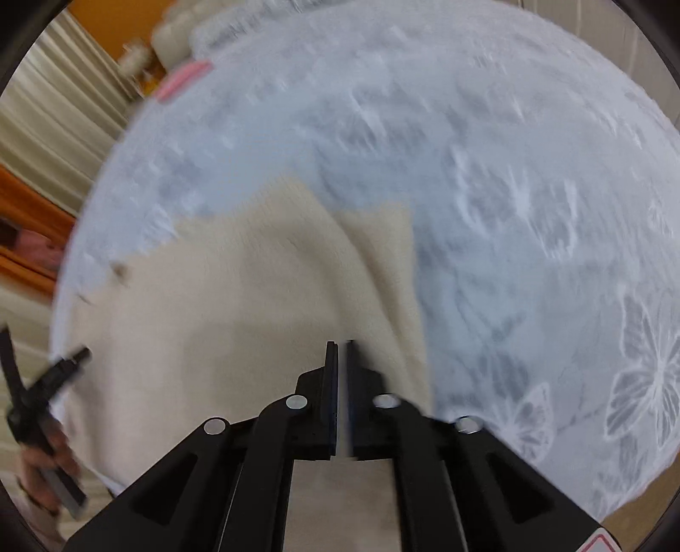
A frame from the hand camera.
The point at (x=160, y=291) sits 0.236 meters from the camera.
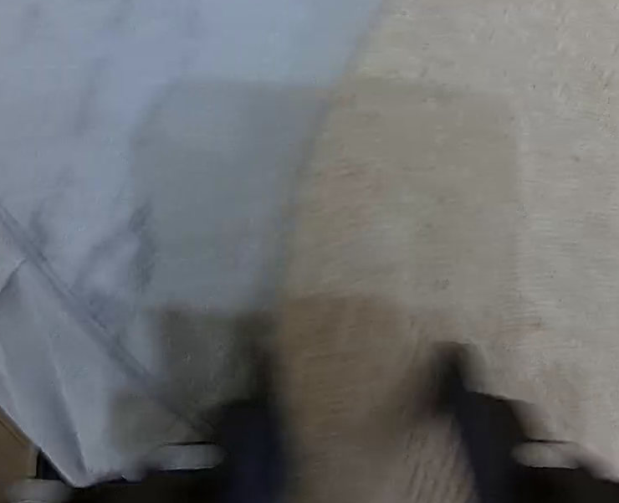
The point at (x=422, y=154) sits 0.116 meters from the camera.
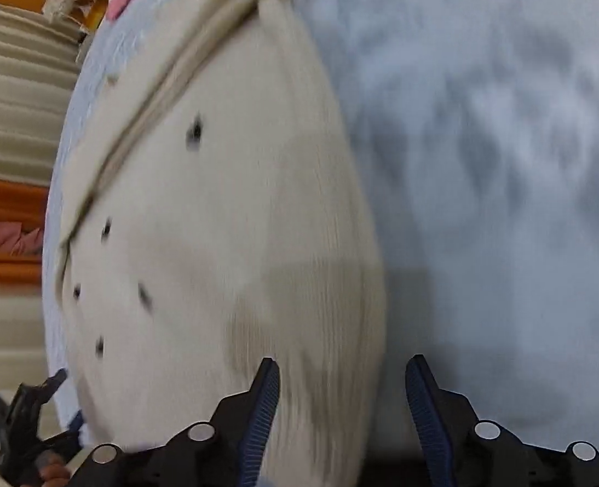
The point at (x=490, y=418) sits 0.103 meters from the camera.
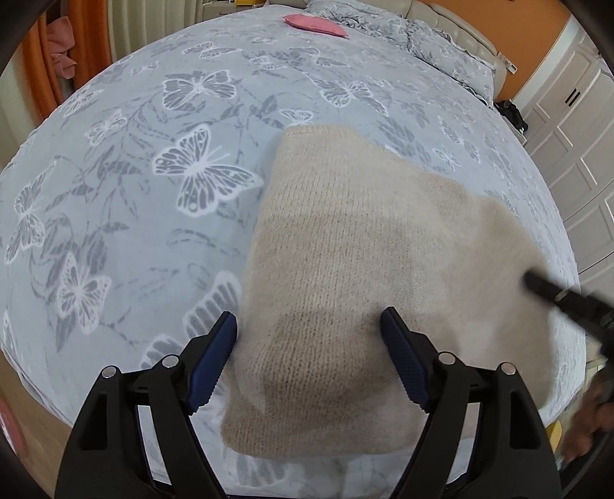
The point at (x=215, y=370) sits 0.082 meters from the camera.
